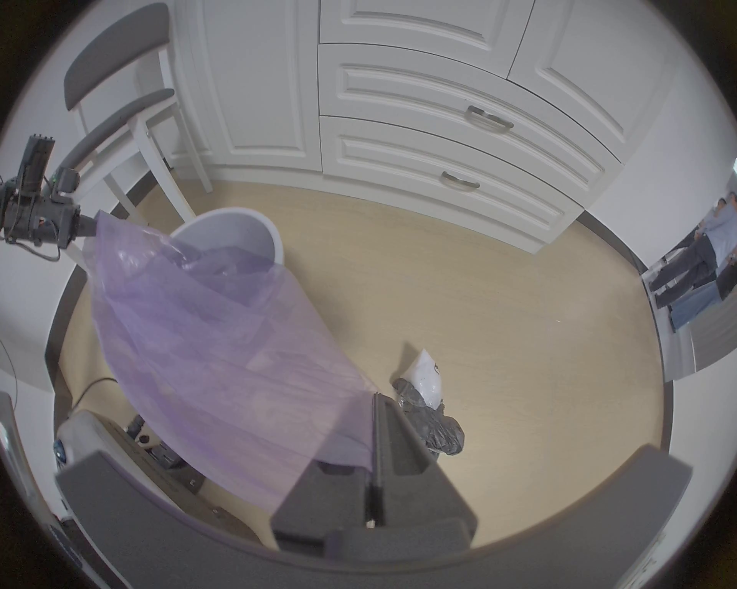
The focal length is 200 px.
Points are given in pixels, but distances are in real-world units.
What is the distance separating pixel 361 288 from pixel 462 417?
374 mm

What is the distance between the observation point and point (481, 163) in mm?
410

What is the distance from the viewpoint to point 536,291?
21.27 inches

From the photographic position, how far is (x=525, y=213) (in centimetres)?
48.2

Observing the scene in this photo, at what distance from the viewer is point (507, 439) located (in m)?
0.345

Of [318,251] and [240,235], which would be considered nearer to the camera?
[240,235]

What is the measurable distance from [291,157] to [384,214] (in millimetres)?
348

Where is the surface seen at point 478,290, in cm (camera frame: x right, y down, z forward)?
(30.8, -1.3, 51.4)

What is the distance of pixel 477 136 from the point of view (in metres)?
0.352

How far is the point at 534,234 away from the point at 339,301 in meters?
0.658

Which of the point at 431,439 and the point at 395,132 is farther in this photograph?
the point at 395,132

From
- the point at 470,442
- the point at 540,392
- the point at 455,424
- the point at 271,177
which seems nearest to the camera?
the point at 455,424

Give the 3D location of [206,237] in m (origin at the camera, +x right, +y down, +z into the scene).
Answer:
(-0.265, -0.095, 0.263)

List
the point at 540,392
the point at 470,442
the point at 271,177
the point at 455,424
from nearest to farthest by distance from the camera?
the point at 455,424, the point at 470,442, the point at 540,392, the point at 271,177

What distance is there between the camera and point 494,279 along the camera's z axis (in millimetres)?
540

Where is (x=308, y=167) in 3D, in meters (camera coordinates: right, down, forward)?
(-0.187, -0.401, 0.545)

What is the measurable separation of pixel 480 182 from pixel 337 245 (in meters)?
0.432

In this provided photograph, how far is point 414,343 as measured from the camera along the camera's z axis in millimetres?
434

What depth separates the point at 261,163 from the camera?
1.801 feet

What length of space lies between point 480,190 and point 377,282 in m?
0.391

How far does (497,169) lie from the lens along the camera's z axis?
40.4 centimetres

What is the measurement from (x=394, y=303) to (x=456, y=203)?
36.4 cm

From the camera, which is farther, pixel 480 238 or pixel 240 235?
pixel 480 238
